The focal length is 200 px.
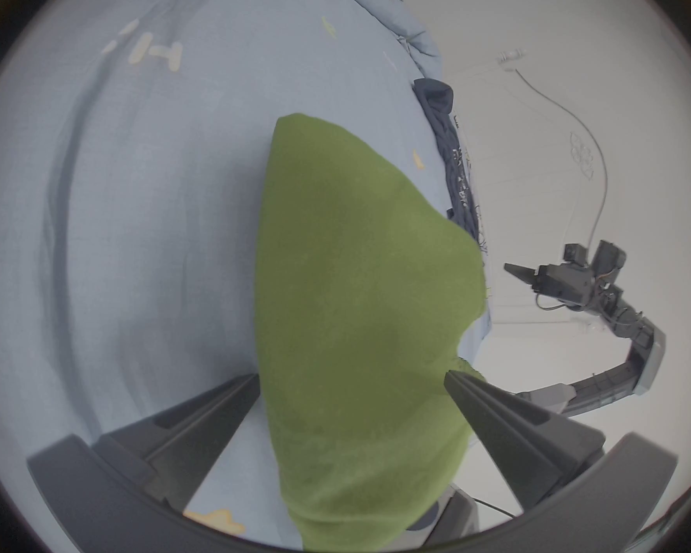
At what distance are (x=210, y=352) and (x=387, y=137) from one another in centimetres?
26.0

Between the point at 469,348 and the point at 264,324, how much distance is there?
551 mm

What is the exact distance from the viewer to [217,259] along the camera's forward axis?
79 millimetres

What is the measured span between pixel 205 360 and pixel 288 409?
0.049 m

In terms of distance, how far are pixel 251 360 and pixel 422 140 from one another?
0.424 metres

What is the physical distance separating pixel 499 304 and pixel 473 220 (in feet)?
1.313

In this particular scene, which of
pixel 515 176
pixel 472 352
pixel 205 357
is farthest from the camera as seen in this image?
pixel 515 176

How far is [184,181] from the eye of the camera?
6.7 cm

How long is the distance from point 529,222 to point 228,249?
99.2cm

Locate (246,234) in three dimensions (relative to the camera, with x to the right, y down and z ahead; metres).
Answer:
(-0.047, -0.020, 0.089)

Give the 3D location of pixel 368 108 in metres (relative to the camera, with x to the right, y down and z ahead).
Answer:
(0.025, -0.187, 0.184)

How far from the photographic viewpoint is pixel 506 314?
69.2 cm

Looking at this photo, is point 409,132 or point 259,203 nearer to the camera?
point 259,203

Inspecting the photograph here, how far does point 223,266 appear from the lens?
0.264 ft

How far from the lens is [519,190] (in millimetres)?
640

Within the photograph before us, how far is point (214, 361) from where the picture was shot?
0.239 feet

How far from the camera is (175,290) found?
0.213ft

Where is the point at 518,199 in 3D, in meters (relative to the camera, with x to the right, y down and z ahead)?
(0.723, -0.328, 0.648)

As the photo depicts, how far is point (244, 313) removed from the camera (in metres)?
0.086

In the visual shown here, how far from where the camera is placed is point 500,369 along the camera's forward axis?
548mm

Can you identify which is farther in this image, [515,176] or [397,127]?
[515,176]

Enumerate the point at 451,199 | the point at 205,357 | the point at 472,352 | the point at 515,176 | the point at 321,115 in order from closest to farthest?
the point at 205,357 < the point at 321,115 < the point at 451,199 < the point at 472,352 < the point at 515,176

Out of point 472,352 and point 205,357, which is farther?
point 472,352
